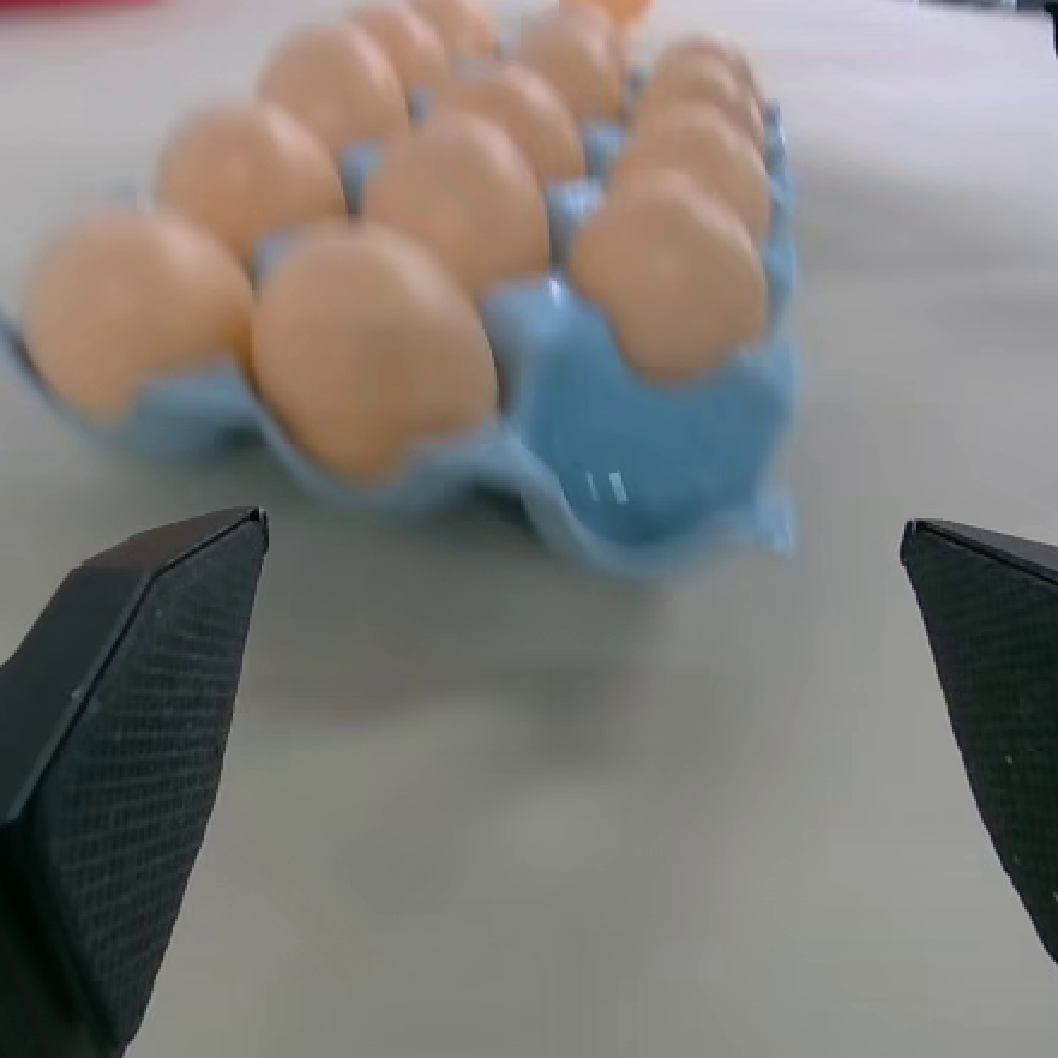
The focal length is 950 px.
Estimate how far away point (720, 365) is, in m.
0.155
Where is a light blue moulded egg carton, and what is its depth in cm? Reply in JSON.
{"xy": [634, 476], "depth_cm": 15.3}
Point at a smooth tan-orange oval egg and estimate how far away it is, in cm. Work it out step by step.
Pixel: (140, 301)
Endpoints: (27, 353), (233, 261)
Size in the image = sqrt((233 - 27)^2 + (353 - 261)^2) = 226 px
Real size: about 3.2 cm
Depth = focal length * real size / size in the image = 950 * 3.2 / 226 = 13.5 cm
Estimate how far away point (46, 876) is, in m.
0.057
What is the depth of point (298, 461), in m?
0.132
